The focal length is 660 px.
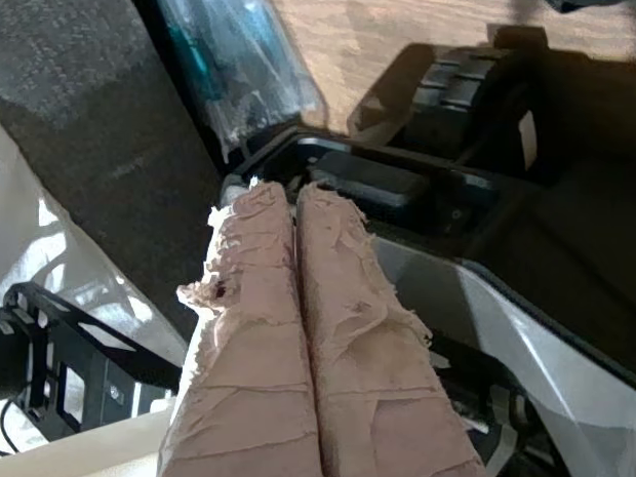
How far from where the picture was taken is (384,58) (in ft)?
2.373

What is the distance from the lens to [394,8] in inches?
26.21

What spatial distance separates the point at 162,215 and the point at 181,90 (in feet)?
0.570

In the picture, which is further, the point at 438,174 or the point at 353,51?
the point at 353,51

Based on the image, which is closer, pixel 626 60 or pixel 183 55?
pixel 626 60

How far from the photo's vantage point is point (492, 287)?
0.423 meters

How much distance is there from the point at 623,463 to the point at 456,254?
19.0 centimetres

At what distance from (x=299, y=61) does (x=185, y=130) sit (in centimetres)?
18.8

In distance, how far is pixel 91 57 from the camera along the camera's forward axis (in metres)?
0.757

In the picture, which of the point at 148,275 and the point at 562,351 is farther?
the point at 148,275

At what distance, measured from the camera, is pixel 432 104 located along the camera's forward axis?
58.0 centimetres

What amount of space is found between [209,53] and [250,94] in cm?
7.4

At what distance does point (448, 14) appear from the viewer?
63.0cm

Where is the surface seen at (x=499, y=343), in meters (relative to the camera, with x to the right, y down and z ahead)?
(0.118, 0.070, 0.457)

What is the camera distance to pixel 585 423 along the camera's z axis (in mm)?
464

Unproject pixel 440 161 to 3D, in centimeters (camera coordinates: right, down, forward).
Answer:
(8.8, -5.7, 50.5)

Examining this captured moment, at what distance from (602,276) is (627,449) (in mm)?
117

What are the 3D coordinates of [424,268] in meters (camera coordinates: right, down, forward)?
(0.068, 0.020, 0.455)

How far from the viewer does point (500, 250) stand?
1.421 feet

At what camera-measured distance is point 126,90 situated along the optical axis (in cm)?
80.6

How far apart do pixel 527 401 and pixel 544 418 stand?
0.054 feet
